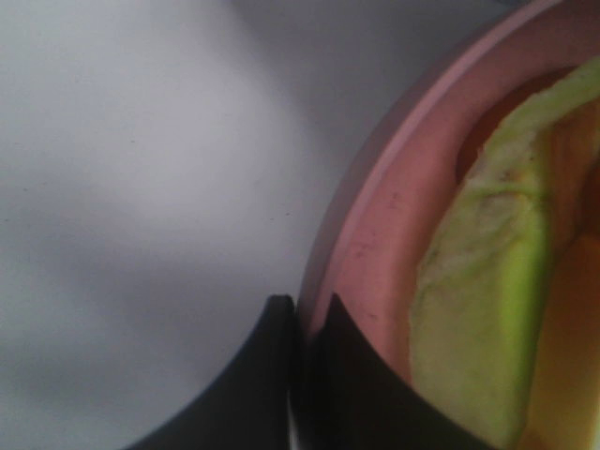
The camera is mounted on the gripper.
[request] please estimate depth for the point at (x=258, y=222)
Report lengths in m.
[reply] Roughly 0.250 metres.
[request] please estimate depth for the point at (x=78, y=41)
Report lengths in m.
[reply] Roughly 0.200 metres.
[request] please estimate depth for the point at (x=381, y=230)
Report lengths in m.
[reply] Roughly 0.127 metres.
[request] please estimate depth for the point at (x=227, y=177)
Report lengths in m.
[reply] Roughly 0.238 metres.
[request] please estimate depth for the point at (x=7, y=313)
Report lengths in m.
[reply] Roughly 0.216 metres.
